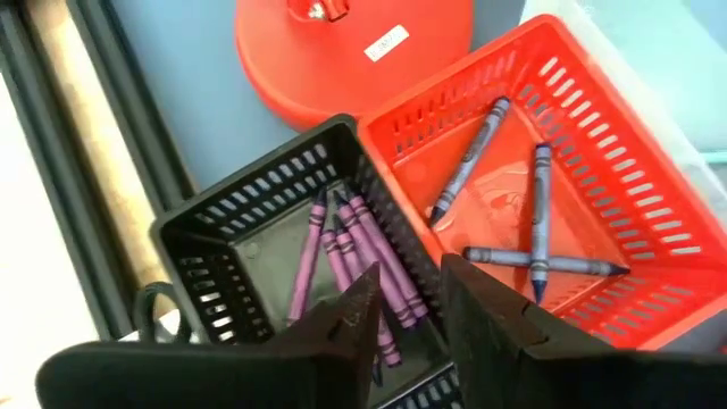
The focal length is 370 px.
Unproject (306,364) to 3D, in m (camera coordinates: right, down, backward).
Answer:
(-0.006, 0.015, -0.035)

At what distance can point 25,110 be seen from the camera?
0.746 feet

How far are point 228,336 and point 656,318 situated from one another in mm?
199

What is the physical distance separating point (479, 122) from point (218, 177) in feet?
0.55

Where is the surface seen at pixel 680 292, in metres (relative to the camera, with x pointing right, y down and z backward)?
(0.147, 0.039, -0.170)

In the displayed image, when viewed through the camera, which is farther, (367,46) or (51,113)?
(51,113)

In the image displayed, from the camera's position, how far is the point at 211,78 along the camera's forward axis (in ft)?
0.80

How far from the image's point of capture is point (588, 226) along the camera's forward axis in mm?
218

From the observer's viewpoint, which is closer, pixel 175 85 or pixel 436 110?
pixel 436 110

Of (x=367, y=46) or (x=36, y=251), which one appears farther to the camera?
(x=36, y=251)

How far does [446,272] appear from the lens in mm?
97

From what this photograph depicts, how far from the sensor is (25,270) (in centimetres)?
22.5

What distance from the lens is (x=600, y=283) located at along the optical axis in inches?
8.28

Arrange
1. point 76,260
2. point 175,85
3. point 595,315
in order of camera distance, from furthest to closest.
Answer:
1. point 175,85
2. point 76,260
3. point 595,315

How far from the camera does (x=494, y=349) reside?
68mm

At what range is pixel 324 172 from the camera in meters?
0.21

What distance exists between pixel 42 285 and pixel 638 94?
34.5 centimetres

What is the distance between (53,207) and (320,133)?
171 mm

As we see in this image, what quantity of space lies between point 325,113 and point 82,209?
0.16 metres

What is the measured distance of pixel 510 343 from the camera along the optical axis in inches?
2.42

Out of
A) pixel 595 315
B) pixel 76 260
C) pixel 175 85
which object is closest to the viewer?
pixel 595 315

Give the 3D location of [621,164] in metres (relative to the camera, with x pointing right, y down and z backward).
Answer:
(0.129, -0.022, -0.184)

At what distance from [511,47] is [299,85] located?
0.11m
